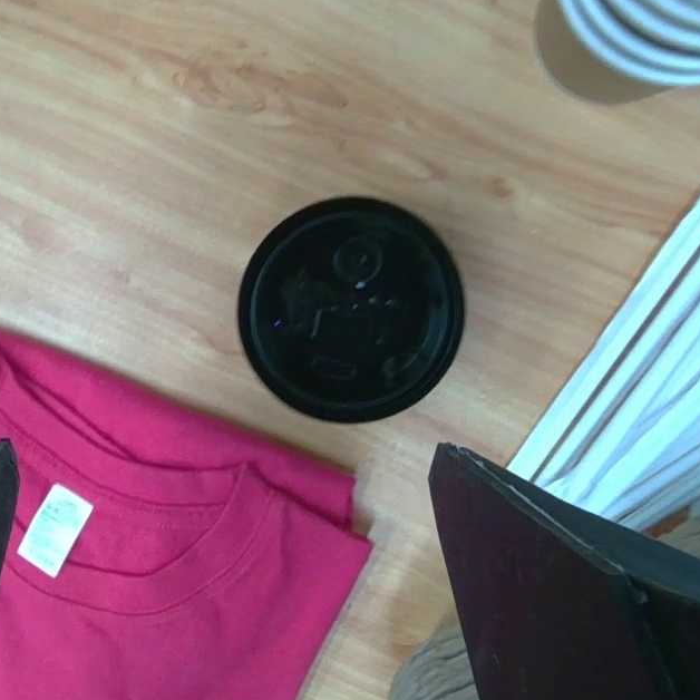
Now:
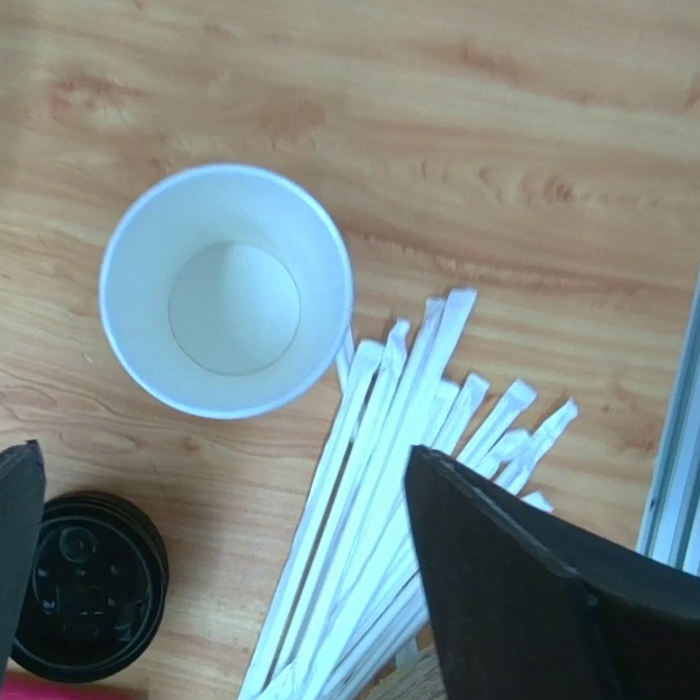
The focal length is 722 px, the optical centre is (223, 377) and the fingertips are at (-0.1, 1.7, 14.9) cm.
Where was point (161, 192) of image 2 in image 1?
out of view
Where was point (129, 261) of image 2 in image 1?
out of view
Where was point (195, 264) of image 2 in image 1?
out of view
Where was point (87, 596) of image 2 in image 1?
[353, 326]
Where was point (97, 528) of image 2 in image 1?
[389, 238]
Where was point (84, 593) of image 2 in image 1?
[350, 321]
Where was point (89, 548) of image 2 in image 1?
[372, 266]
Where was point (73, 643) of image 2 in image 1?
[323, 380]
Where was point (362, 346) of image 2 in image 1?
out of view
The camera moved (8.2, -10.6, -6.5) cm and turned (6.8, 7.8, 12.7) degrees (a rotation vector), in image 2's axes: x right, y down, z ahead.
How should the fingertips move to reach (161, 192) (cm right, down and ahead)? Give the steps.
Same point in image 1: out of view, so can't triangulate
Estimated depth ~ 26.0 cm
Right of the camera = (x - centre x) * depth / focal length = (161 - 223) * 26.0 / 722 = -2.2 cm
Down from the camera = (y - centre y) * depth / focal length = (192 - 377) * 26.0 / 722 = -6.7 cm
Offset = (right, down, depth) - fingertips = (-2.2, -6.7, 26.0) - (-0.1, 1.7, 14.9) = (-2.1, -8.4, 11.1) cm
Between the fingers? no
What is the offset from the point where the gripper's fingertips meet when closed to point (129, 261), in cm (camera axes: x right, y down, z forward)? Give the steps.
Same point in image 1: out of view, so can't triangulate
Estimated depth ~ 27.6 cm
Right of the camera = (x - centre x) * depth / focal length = (129 - 223) * 27.6 / 722 = -3.6 cm
Down from the camera = (y - centre y) * depth / focal length = (261 - 377) * 27.6 / 722 = -4.4 cm
Offset = (right, down, depth) - fingertips = (-3.6, -4.4, 27.6) - (-0.1, 1.7, 14.9) = (-3.5, -6.1, 12.7) cm
Between the fingers? no
